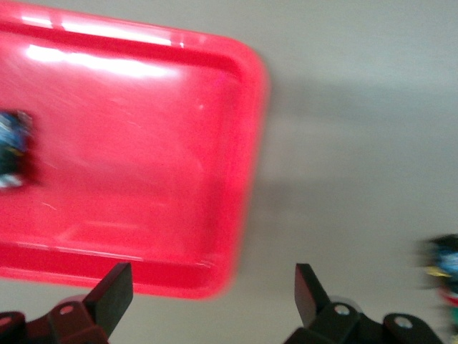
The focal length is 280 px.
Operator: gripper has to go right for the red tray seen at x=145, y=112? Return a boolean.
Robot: false
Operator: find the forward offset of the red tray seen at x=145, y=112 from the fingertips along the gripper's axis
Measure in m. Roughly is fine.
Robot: 0.11 meters
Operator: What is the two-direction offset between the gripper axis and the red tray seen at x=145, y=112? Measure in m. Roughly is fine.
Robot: left: 0.07 meters; up: 0.11 meters
